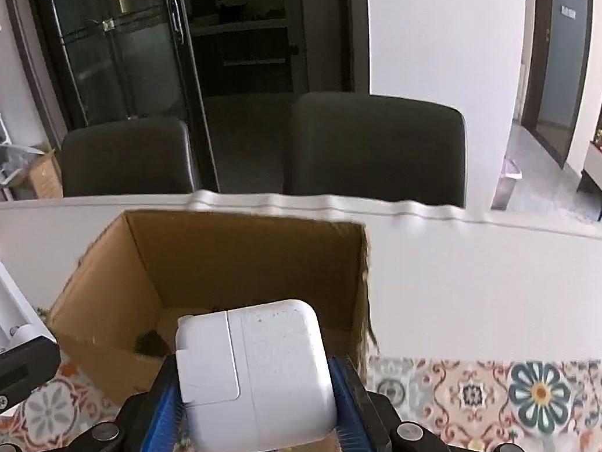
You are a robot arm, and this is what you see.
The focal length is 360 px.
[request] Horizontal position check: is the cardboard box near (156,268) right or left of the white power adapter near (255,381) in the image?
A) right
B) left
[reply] B
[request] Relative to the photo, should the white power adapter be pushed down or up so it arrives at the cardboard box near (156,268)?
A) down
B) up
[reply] B
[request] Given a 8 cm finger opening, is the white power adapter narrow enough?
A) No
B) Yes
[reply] B
